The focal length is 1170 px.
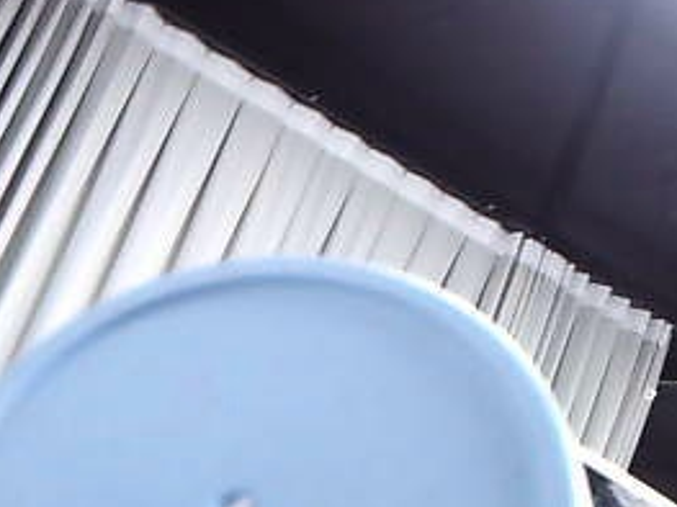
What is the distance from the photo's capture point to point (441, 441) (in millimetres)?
98

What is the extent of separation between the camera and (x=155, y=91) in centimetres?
173.8

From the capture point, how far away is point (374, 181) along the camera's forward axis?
2.036 meters

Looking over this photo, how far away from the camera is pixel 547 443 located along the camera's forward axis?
0.318 ft

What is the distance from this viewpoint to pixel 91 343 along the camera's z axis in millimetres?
109

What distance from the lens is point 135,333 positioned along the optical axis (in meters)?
0.109

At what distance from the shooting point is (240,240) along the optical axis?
1.818 meters

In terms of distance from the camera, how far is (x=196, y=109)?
5.821ft

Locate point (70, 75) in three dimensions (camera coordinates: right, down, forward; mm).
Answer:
(-381, -253, 1664)

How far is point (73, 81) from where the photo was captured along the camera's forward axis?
5.453 feet

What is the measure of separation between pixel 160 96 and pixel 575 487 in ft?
5.539

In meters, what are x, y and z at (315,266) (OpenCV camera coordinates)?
(-0.002, 0.001, 0.113)

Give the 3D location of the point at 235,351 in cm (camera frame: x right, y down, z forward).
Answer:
(-0.9, 0.9, 10.7)
